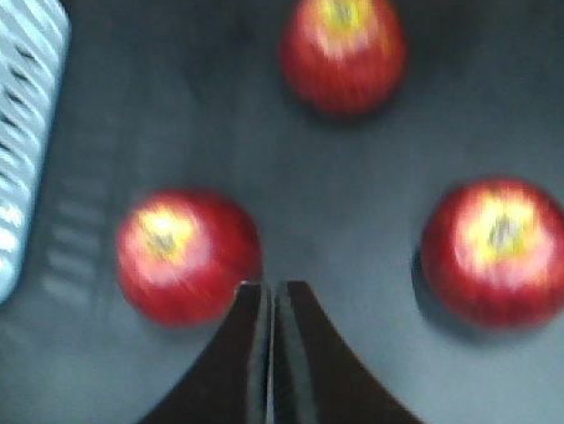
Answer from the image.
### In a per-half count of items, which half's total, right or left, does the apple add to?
right

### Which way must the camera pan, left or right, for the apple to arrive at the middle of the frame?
right

